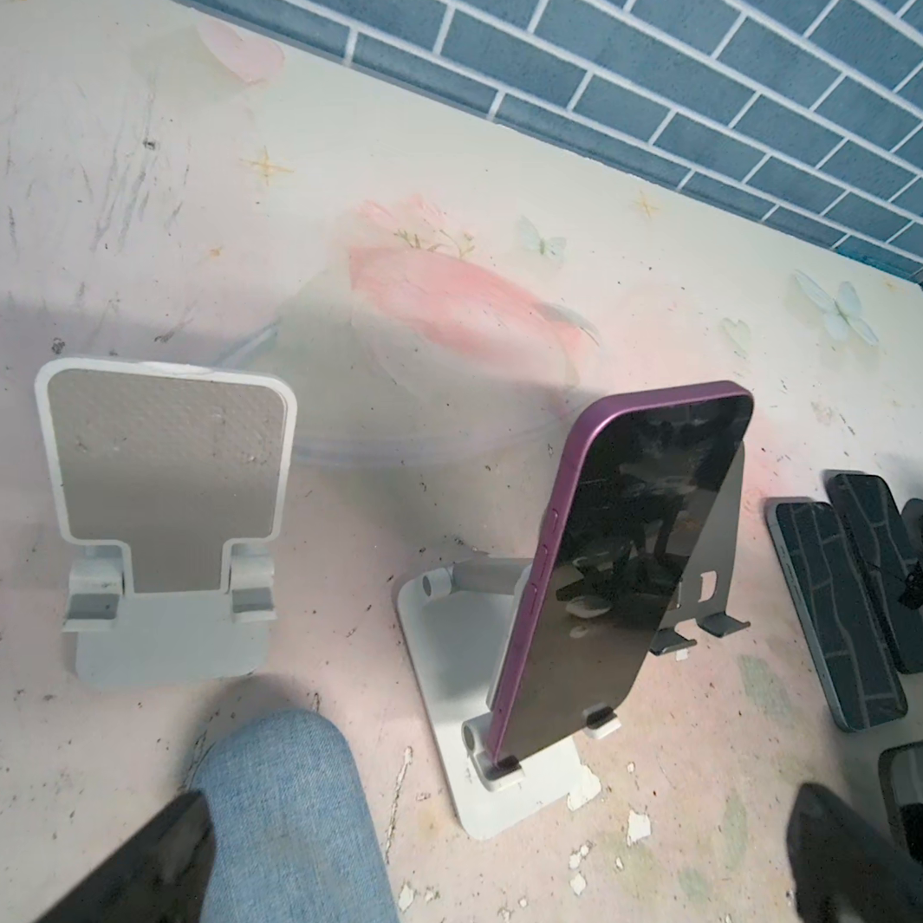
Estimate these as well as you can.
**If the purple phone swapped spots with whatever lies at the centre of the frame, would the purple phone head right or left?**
Left

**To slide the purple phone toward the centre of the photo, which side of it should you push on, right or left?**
Right

